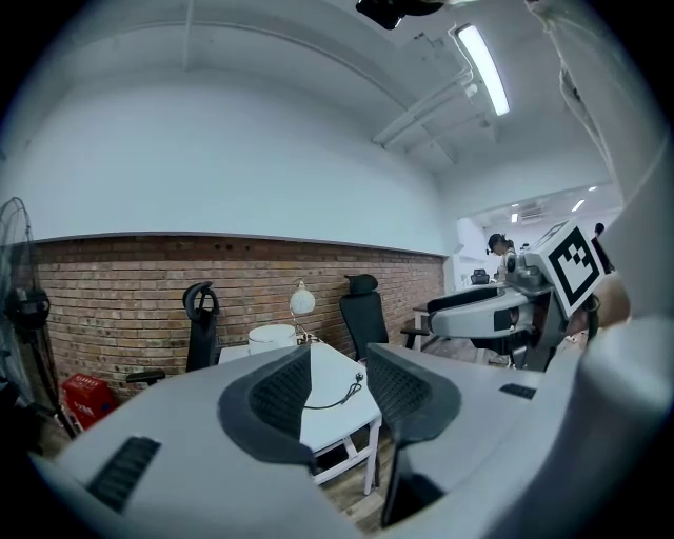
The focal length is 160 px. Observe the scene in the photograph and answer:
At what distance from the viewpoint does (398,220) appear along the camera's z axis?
5.544 feet

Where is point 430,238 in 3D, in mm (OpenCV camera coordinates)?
(1328, -466, 2130)

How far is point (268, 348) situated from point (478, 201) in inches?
134.60

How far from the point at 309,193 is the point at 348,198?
1.198 ft

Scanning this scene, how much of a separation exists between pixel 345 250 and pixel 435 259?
190.5 cm

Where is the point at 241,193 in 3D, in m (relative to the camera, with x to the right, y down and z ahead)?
(-0.593, -0.468, 0.822)

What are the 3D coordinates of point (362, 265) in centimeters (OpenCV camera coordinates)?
(22.0, -4.1, 149.4)

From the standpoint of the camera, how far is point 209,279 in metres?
0.801

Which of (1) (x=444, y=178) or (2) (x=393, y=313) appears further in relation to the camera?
(1) (x=444, y=178)

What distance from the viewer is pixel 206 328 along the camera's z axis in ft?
1.475

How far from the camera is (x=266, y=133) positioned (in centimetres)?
91.0

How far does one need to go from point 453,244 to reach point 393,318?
1.930 meters

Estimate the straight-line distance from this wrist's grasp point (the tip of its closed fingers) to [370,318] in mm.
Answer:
1182

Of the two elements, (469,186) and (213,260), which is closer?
(213,260)

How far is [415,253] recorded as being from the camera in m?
2.058

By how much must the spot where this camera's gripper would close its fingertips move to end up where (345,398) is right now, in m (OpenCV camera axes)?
(0.012, 0.359, 0.319)

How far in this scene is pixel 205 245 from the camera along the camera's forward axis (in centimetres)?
80.1

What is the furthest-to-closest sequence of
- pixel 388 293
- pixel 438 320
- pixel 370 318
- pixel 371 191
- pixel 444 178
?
pixel 444 178
pixel 388 293
pixel 371 191
pixel 370 318
pixel 438 320

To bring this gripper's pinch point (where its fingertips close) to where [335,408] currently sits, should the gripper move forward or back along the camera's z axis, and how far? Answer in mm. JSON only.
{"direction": "forward", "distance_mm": 279}

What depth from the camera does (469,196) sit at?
87.73 inches

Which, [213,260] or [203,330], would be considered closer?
[203,330]

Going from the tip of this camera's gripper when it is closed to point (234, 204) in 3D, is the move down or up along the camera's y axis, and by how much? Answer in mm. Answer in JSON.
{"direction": "up", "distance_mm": 438}

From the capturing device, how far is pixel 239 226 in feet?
2.665

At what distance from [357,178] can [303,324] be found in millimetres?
1371

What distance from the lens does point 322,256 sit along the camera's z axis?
1259mm

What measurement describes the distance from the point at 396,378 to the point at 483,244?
7422mm

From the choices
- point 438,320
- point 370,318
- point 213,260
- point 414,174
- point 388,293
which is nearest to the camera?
point 438,320
